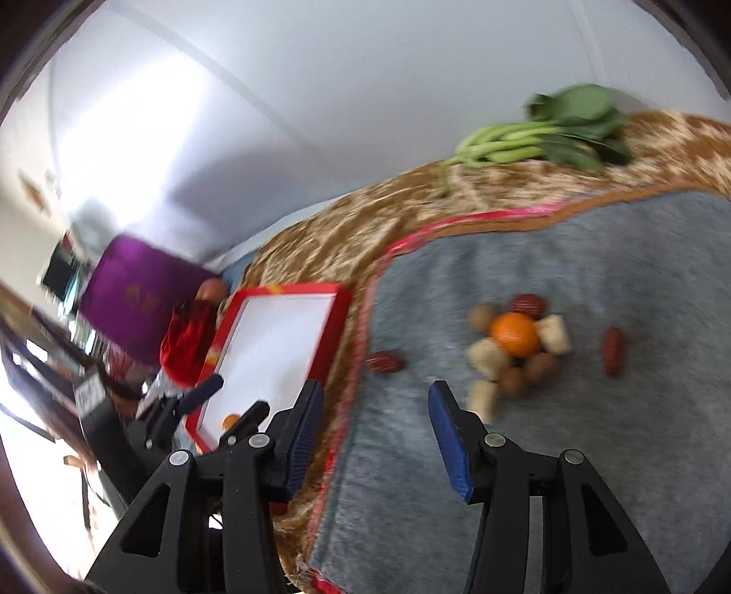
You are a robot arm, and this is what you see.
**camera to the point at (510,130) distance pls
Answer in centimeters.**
23 cm

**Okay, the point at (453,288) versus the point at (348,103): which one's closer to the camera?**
the point at (453,288)

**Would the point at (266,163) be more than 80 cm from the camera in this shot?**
no

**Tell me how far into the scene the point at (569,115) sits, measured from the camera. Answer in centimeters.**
16 cm

